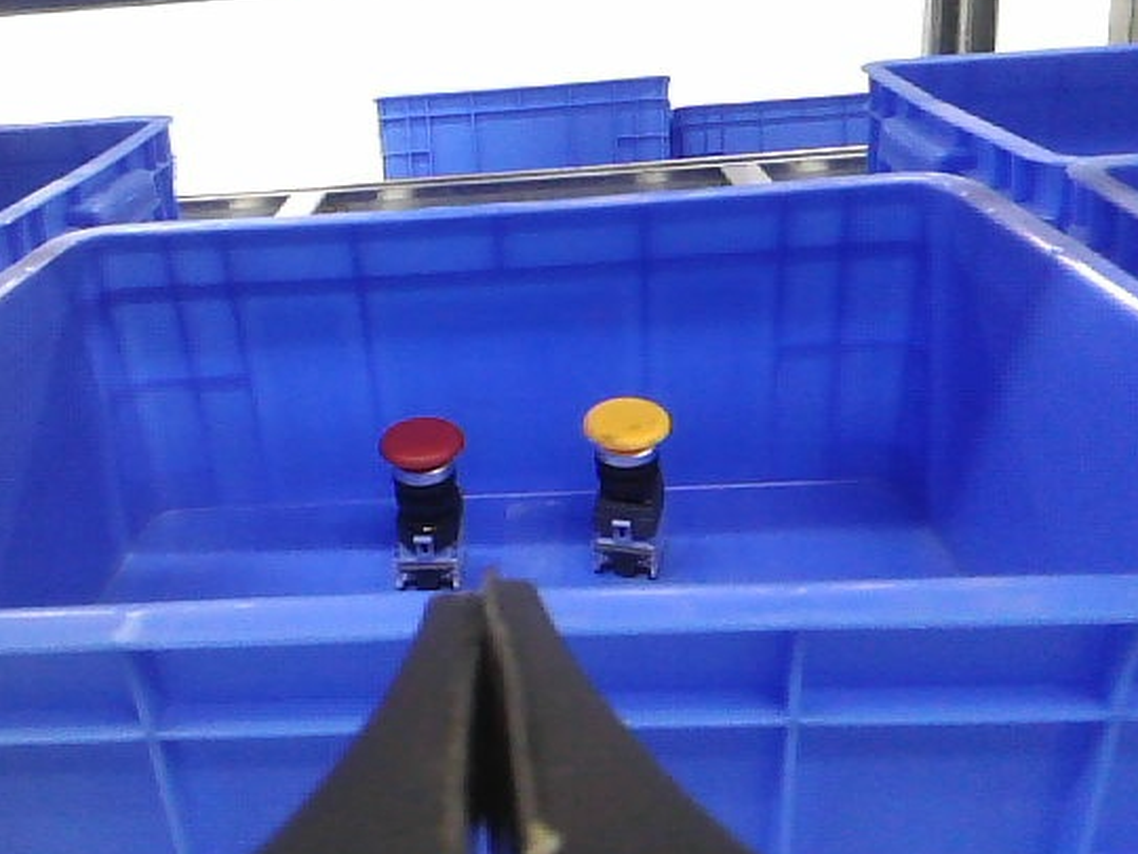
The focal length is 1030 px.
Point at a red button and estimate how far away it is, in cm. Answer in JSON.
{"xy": [422, 448], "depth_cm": 44.7}
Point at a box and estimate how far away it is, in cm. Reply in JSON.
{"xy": [681, 669], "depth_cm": 21.2}
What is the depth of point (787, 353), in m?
0.50
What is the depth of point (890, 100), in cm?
67.6
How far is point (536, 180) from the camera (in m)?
1.08
